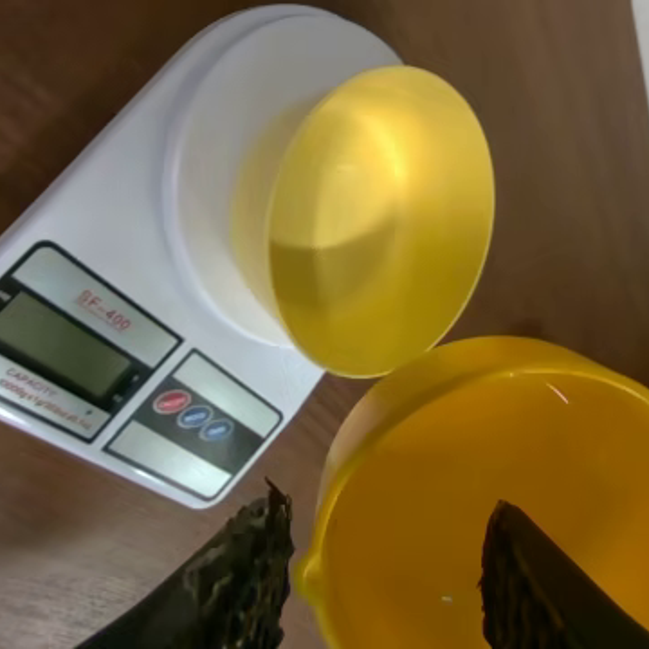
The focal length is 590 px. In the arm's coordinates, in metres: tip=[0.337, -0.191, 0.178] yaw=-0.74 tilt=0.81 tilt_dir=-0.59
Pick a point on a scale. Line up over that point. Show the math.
Scale: at (100, 336)
Spot straight below the gripper: (45, 304)
Error right in the image: about 0.016 m
Error up in the image: about -0.016 m
Image right, in the arm's axes = (cos(yaw), sin(yaw)) = (cos(-0.74), sin(-0.74)) = (0.738, -0.674)
Image up, in the arm's axes = (-sin(yaw), cos(yaw)) = (0.674, 0.738)
Move = error right * image right + error up * image up = 0.016 * (0.738, -0.674) + (-0.016) * (0.674, 0.738) = (0.001, -0.023) m
New position = tip + move = (0.337, -0.191) + (0.001, -0.023) = (0.338, -0.214) m
Length of the move = sqrt(0.001^2 + (-0.023)^2) = 0.023 m
Already lined up (within 0.02 m)? 0.023 >= 0.02, so no
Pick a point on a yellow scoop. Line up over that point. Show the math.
Yellow scoop: at (365, 206)
Spot straight below the gripper: (45, 304)
Error right in the image: about 0.131 m
Error up in the image: about 0.025 m
Image right, in the arm's axes = (cos(yaw), sin(yaw)) = (cos(-0.74), sin(-0.74)) = (0.738, -0.674)
Image up, in the arm's axes = (-sin(yaw), cos(yaw)) = (0.674, 0.738)
Move = error right * image right + error up * image up = 0.131 * (0.738, -0.674) + 0.025 * (0.674, 0.738) = (0.114, -0.070) m
New position = tip + move = (0.337, -0.191) + (0.114, -0.070) = (0.451, -0.261) m
Length of the move = sqrt(0.114^2 + (-0.070)^2) = 0.134 m
Already lined up (within 0.02 m)? 0.134 >= 0.02, so no
